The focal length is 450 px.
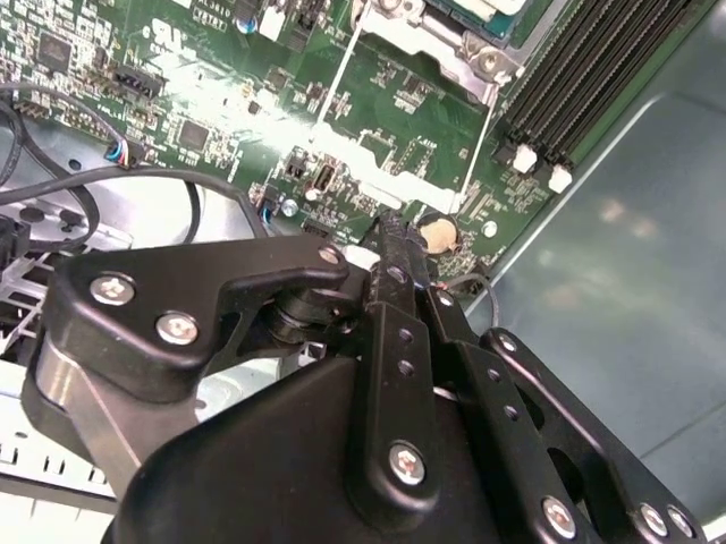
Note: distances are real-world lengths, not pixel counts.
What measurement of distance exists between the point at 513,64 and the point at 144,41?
146 millimetres

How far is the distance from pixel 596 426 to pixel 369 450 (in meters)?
0.06

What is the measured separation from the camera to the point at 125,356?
6.4 centimetres

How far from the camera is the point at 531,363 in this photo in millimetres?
114

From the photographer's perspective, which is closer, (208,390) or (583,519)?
(583,519)

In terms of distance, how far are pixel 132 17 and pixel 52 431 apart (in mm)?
159

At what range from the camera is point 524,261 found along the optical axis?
0.23m

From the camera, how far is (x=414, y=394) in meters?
0.08

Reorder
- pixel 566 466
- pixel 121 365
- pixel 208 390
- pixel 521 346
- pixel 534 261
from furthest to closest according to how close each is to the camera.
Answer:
pixel 534 261 → pixel 208 390 → pixel 521 346 → pixel 566 466 → pixel 121 365

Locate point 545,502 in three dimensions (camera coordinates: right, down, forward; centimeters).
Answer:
(2.7, 3.5, 6.6)

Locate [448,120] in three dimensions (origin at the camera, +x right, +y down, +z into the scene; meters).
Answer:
(0.038, -0.065, 0.197)

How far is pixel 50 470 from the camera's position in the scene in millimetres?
199

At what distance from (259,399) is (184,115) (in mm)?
161

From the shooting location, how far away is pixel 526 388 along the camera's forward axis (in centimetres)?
10.7

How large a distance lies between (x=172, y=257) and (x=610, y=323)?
0.15m

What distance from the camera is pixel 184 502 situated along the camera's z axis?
0.164ft

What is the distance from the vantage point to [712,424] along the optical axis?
0.394ft

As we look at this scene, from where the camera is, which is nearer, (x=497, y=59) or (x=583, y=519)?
(x=583, y=519)

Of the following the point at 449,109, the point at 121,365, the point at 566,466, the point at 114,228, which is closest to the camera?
the point at 121,365

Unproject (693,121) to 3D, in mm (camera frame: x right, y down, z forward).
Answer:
(124, -55, 165)

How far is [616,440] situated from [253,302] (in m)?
0.08

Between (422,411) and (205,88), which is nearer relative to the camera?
(422,411)

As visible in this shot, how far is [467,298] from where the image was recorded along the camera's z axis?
0.25 meters
